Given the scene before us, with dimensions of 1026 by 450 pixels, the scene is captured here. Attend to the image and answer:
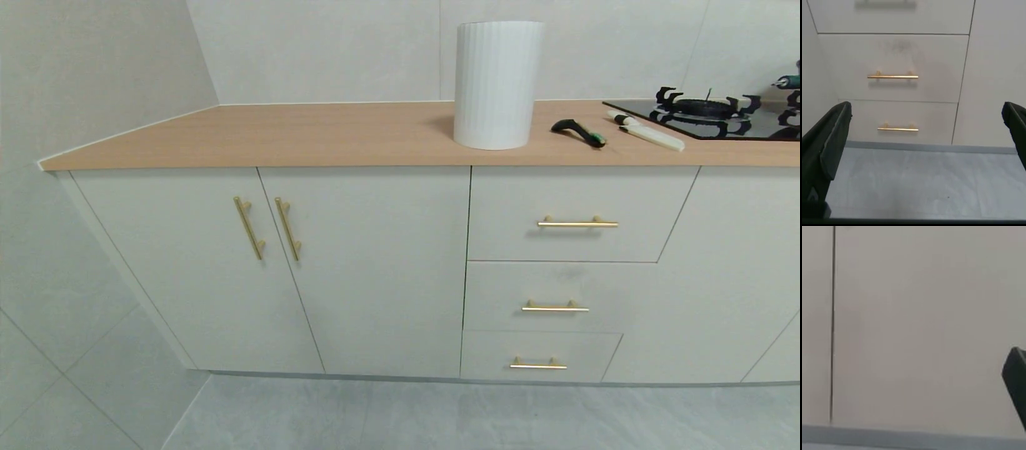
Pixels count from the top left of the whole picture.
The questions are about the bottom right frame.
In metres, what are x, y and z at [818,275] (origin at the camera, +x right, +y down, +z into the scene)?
(-0.129, -0.084, 0.579)

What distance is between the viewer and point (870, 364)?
0.665m

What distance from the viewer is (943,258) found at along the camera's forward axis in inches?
23.03

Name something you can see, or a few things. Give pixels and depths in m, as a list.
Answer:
- double cabinet doors (834, 272): 0.580 m

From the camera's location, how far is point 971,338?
656 millimetres

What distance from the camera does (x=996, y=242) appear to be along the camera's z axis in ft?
1.906

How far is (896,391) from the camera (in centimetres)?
69.9

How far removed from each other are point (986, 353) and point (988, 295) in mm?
96

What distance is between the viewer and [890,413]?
72.5 centimetres

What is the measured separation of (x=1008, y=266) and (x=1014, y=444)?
390mm

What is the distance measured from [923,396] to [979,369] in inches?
3.74

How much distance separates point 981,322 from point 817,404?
0.289 meters

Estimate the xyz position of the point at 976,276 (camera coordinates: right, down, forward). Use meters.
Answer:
(0.077, -0.078, 0.604)

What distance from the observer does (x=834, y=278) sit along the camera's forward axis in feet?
1.919

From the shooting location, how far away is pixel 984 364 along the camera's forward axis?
68.3 cm
